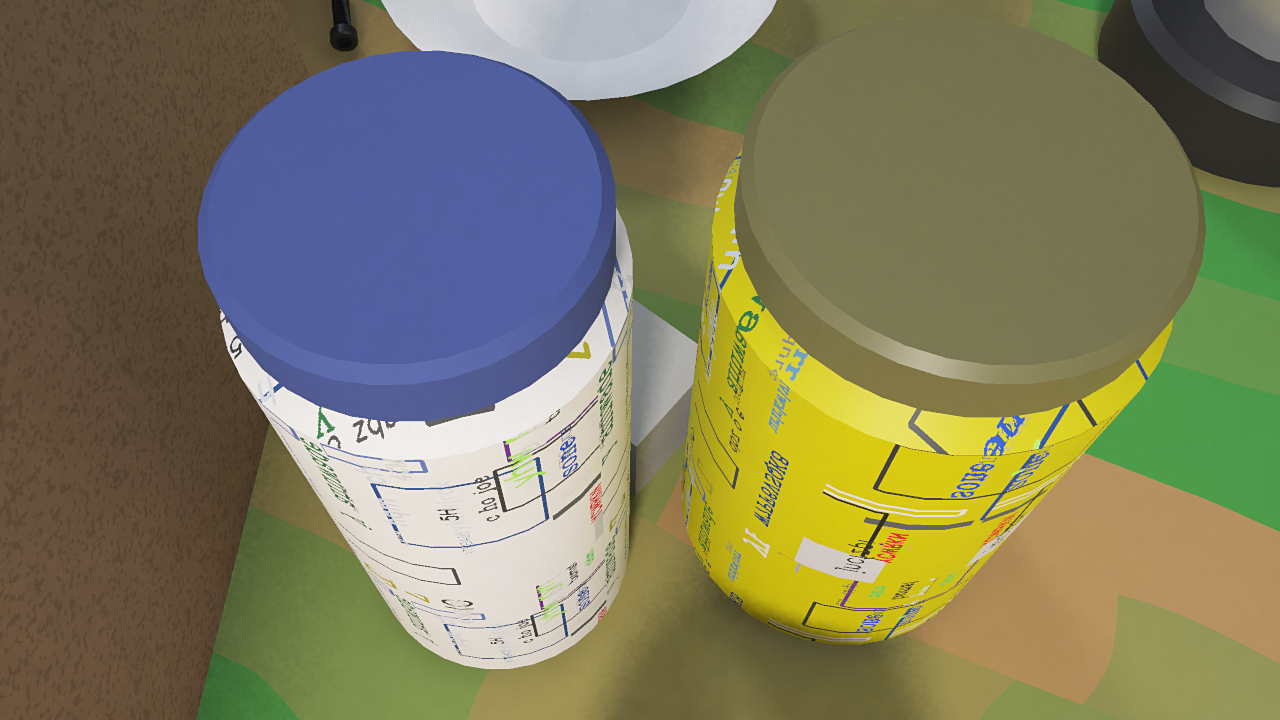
> For the log: distance between the point at (1043,26) and the jar at (440,337)? Roughly is fine.
Around 32 cm, point to point.
> How much distance lies between the point at (319,225) and the point at (54,356), point to point? Roughly is fine.
Around 8 cm.
> If I'm looking through this camera, how far away is the jar at (440,337)? Roughly is fine.
The camera is 14 cm from the jar at (440,337).
> Which would the camera see as farther away: the point at (54,356) or the point at (319,225)?
The point at (54,356) is further.
> Pick the nearer of the point at (530,520) and the point at (1043,26).
Going with the point at (530,520).
> Checking: how far is the point at (570,446) from the point at (553,623)? Roughly is fine.
~8 cm
